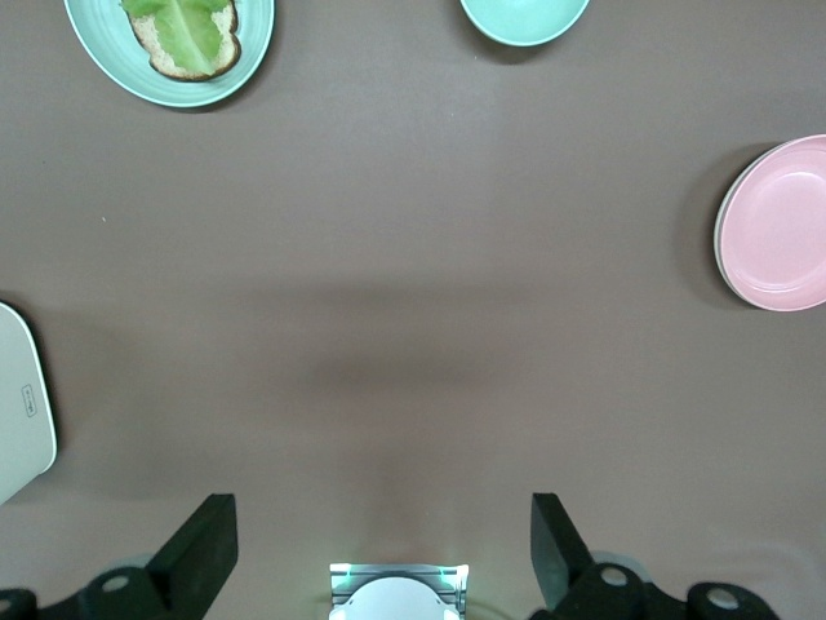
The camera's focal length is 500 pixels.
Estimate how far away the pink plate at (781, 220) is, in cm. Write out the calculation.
True size ≈ 18.6 cm
Opposite edges: (769, 150), (769, 310)
Size in the image = 310 - 150 = 160 px
Distance from the camera = focal length · true size / size in the image = 500 · 18.6 / 160 = 58.1 cm
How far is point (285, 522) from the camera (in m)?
0.680
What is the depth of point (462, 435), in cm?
65.0
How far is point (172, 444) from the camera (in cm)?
64.1
